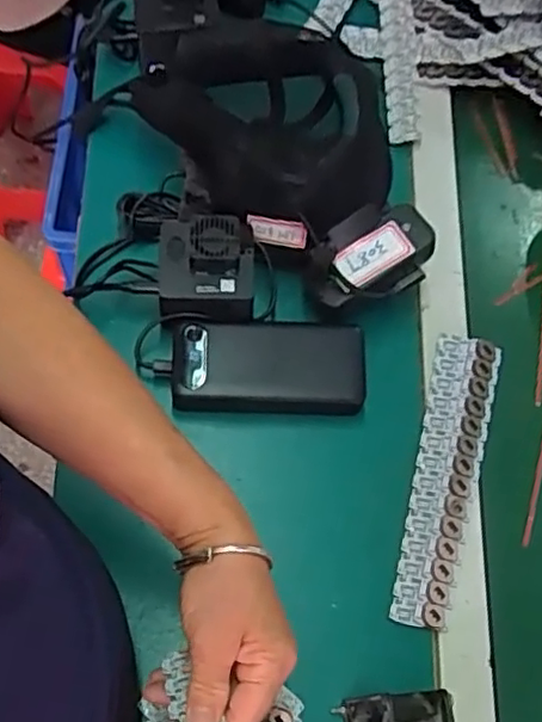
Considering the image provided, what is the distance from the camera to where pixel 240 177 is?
0.57 metres

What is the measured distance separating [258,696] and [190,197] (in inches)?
16.72

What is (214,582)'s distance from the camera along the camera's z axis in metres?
0.34

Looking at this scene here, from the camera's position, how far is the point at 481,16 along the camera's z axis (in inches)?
29.10

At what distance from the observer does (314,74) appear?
64.6 centimetres

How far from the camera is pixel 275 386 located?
557 mm

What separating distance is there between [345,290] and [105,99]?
0.30m

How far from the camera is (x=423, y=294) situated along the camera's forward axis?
2.082 feet

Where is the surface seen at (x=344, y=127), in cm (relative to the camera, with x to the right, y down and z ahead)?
(5.5, -17.1, 62.5)

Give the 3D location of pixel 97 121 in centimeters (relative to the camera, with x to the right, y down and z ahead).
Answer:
(-17.1, -21.1, 72.4)

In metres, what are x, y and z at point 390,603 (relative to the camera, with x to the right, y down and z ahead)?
(0.092, 0.188, 0.491)

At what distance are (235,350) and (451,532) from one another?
22.7 centimetres

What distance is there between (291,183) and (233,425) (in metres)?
0.19

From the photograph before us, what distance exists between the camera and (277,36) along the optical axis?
2.110ft

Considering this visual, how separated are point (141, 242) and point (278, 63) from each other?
181 mm

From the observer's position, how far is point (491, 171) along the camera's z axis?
72.9 centimetres

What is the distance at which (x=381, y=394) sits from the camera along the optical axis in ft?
1.89
